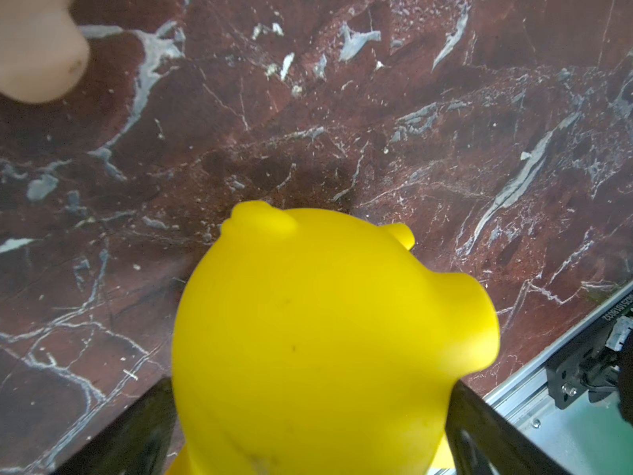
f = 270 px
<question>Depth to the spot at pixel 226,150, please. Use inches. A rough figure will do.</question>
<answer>roughly 5 inches</answer>
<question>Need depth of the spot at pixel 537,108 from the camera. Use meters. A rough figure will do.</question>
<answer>roughly 0.19 meters</answer>
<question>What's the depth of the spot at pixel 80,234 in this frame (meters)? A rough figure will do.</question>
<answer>roughly 0.12 meters</answer>
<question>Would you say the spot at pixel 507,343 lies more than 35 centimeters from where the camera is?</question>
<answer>no</answer>
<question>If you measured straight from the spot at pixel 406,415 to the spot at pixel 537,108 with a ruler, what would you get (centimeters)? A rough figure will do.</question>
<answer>roughly 22 centimeters</answer>
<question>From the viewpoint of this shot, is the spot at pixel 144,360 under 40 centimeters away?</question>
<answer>yes</answer>
